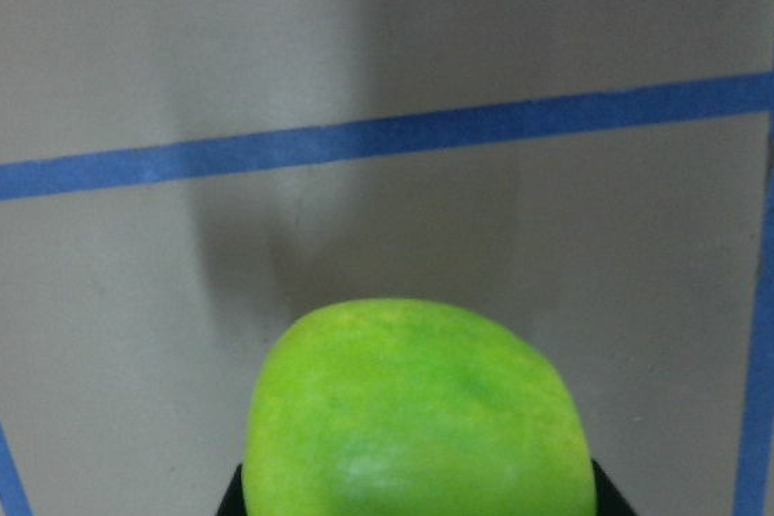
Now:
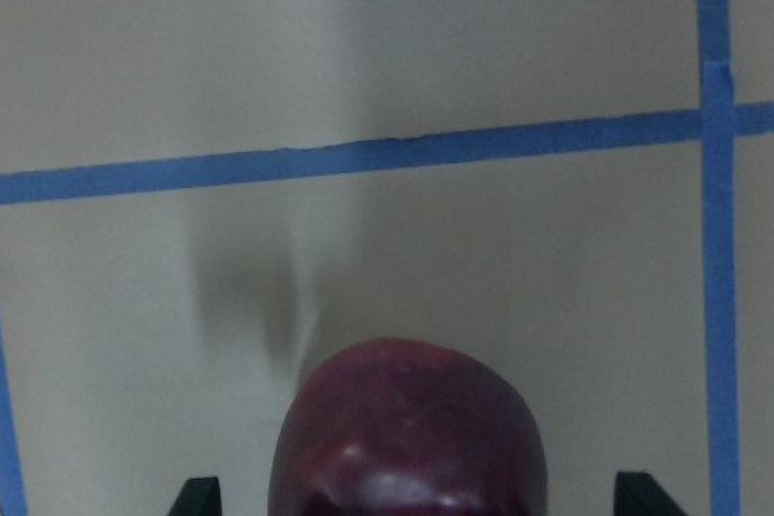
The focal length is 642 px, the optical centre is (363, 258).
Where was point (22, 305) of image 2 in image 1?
out of view
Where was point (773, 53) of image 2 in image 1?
out of view
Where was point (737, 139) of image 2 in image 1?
out of view
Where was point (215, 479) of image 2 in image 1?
on the gripper
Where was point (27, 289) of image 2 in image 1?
out of view
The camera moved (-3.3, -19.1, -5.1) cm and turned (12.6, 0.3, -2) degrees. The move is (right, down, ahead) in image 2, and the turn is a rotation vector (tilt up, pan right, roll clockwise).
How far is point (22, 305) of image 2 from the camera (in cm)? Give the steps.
In image 1: out of view, so can't triangulate
Depth by eye: about 20.8 cm
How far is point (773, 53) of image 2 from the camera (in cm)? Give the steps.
In image 1: out of view, so can't triangulate
Depth by eye: about 19.6 cm
